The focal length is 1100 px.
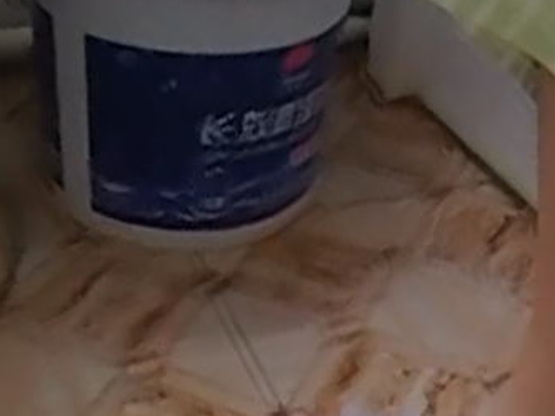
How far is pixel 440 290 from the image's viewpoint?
826 mm

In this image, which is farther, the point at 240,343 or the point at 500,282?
the point at 500,282

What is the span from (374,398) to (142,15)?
29.1cm

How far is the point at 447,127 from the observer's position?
1.008 metres

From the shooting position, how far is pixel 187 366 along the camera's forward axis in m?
0.726

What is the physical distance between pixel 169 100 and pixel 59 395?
0.211m

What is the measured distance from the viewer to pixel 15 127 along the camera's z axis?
93.8 centimetres

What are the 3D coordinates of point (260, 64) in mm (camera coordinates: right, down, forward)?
(-11, -98, 748)

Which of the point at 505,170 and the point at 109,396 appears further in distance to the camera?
the point at 505,170

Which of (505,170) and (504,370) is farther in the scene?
(505,170)

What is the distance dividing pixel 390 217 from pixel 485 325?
6.05 inches

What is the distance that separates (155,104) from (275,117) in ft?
0.289

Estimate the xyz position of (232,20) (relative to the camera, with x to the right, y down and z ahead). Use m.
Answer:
(-0.029, -0.123, 0.716)

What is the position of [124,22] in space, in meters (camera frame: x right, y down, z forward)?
(-0.100, -0.122, 0.714)

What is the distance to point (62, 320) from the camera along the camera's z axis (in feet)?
2.467

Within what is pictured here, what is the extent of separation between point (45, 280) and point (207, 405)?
0.526 feet

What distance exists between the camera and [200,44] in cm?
72.8

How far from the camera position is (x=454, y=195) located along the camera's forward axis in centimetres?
93.4

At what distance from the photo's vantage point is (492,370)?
74.8 cm

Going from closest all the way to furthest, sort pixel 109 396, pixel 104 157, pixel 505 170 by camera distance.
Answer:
pixel 109 396 → pixel 104 157 → pixel 505 170

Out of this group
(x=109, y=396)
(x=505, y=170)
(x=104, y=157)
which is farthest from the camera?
(x=505, y=170)

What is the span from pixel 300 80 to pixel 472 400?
0.815 feet

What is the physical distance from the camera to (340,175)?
93.0 centimetres
